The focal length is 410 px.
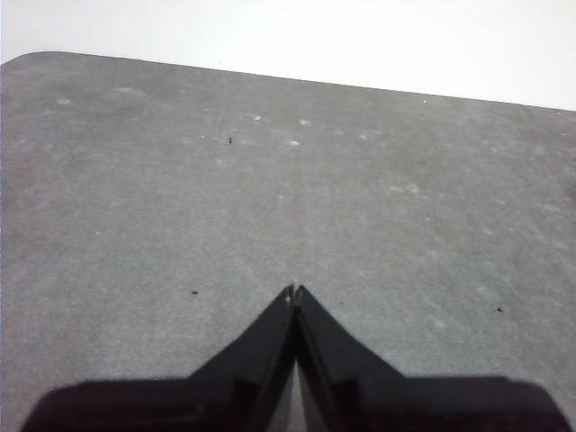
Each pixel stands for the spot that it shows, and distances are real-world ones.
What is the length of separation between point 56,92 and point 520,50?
2.386 feet

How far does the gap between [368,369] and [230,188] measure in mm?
327

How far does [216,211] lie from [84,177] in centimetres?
12.9

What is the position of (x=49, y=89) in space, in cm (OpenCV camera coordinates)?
(-32.3, -16.8, 54.1)

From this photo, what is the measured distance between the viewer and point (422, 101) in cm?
70.8

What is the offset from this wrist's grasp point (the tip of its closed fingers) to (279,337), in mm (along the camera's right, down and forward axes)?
(-4, 2, -36)

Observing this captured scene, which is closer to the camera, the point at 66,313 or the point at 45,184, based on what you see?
the point at 66,313

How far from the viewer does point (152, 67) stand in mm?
667

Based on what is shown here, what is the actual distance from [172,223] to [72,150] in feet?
0.532

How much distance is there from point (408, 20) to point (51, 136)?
55.3 centimetres

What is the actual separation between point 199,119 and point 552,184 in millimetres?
440

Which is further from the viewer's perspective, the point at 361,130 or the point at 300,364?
the point at 361,130

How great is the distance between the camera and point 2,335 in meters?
0.233

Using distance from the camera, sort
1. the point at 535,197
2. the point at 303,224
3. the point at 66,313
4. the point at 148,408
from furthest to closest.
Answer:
the point at 535,197, the point at 303,224, the point at 66,313, the point at 148,408

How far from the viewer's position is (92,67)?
2.082ft

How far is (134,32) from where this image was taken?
26.30 inches

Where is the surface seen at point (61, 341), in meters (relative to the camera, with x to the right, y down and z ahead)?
(-0.133, 0.071, 0.234)

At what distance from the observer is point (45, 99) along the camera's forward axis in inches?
20.09

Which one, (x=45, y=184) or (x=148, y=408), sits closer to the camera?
(x=148, y=408)

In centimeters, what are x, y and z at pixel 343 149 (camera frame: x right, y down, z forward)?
(5.9, -8.3, 50.2)

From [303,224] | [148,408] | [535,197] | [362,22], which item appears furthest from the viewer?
[362,22]

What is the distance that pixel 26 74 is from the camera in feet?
1.894

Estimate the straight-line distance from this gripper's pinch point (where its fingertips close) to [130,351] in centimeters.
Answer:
14.8

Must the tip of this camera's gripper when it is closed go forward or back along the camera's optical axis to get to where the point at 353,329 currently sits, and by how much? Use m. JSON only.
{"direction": "forward", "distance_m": 0.136}

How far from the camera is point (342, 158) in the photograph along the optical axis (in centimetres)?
48.0

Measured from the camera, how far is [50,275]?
27.4 centimetres

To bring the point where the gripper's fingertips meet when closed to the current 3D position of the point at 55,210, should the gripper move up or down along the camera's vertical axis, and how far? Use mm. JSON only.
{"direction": "up", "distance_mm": 32}
